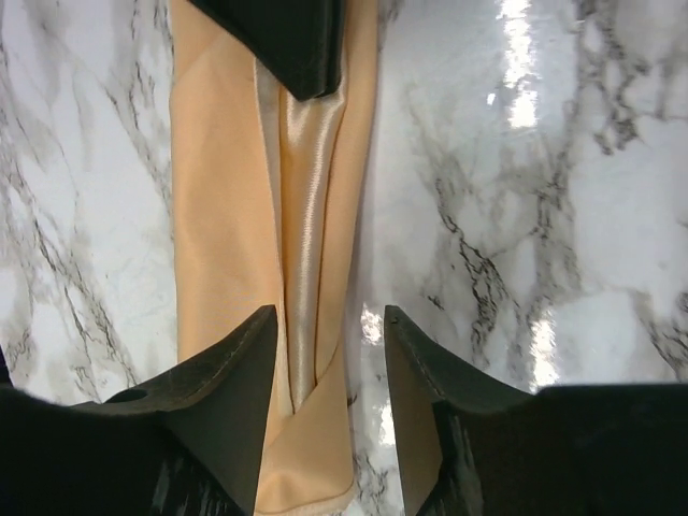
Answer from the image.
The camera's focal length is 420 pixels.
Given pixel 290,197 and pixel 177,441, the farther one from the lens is pixel 290,197.
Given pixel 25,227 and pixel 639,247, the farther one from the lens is pixel 25,227.
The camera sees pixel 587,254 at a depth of one hundred forty-eight millimetres.
